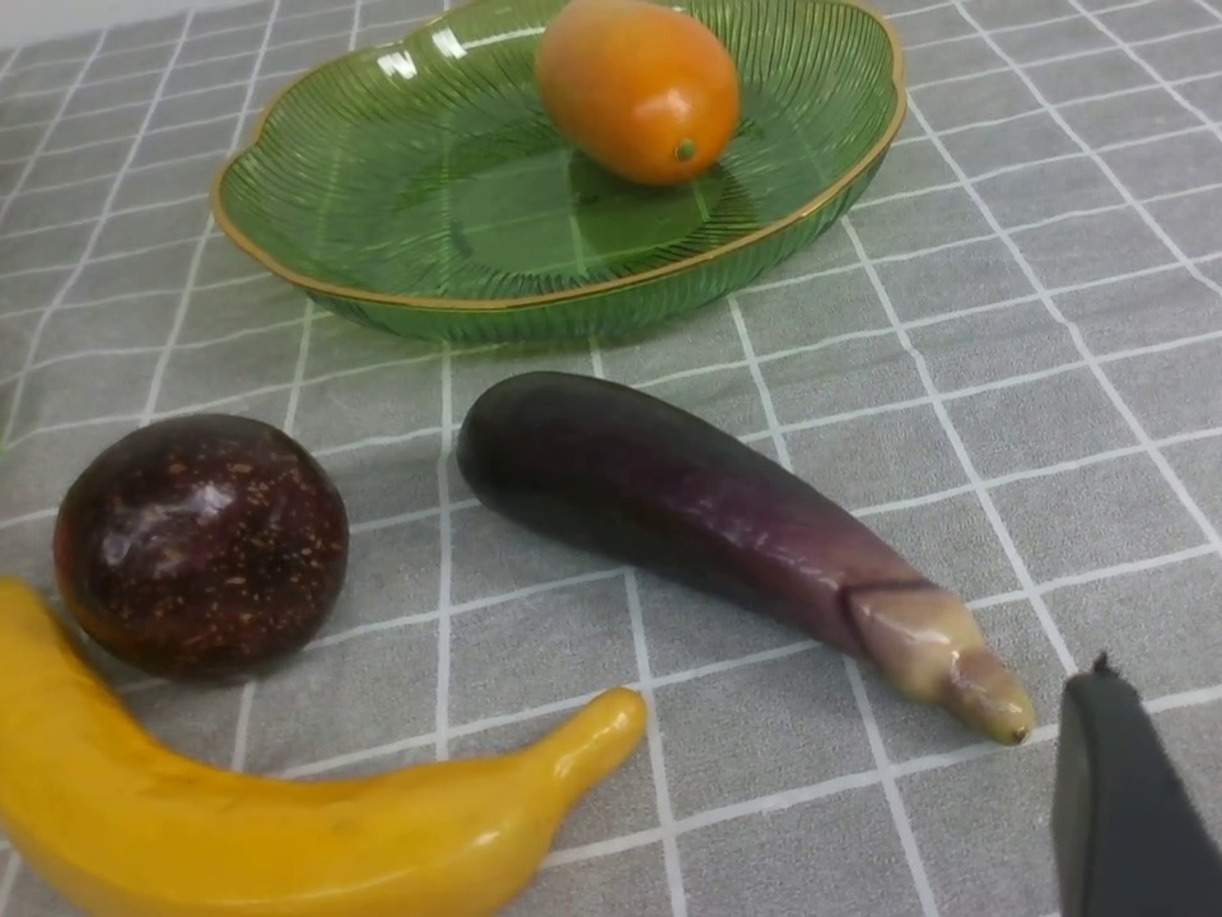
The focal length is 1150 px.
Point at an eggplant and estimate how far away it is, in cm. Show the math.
Location: (593, 462)
Opposite edges: (734, 604), (793, 475)
Span in pixels = √((793 - 734)² + (604 - 475)²) = 142 px
Real span ≈ 3.3 cm
Depth = focal length × real span / span in pixels = 1150 × 3.3 / 142 = 26.7 cm
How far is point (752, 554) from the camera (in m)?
0.26
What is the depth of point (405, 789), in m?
0.23
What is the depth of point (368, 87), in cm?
46.9
